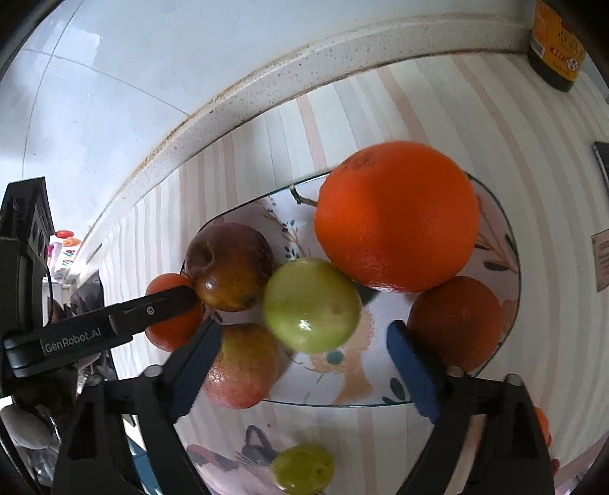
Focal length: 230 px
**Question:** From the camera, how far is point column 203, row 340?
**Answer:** It's about 89 millimetres away.

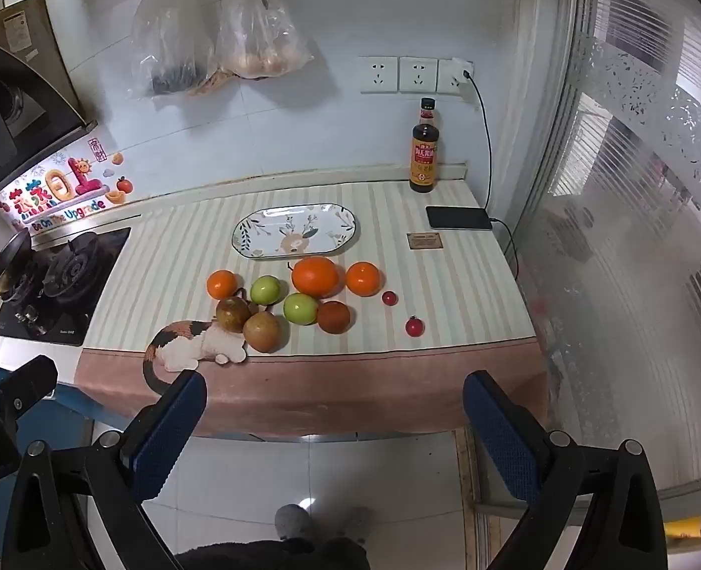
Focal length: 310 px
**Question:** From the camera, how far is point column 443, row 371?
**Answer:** It's about 478 millimetres away.

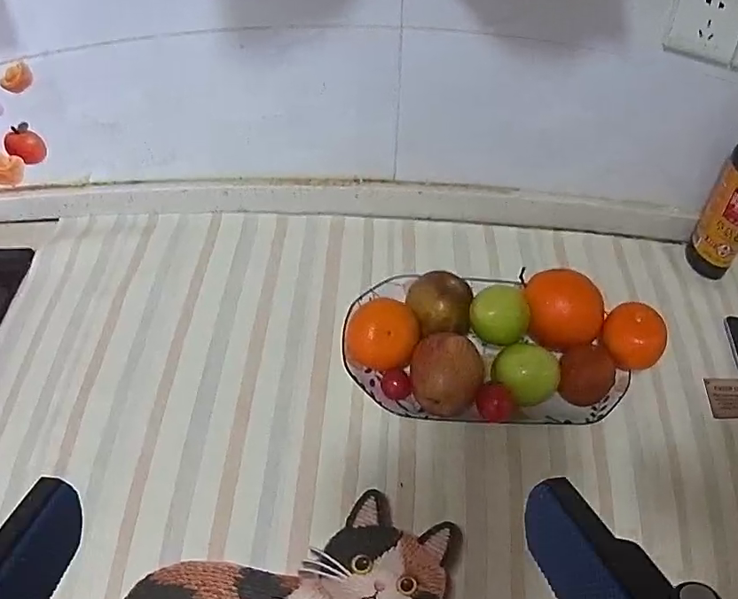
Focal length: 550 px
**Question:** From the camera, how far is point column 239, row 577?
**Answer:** It's about 367 millimetres away.

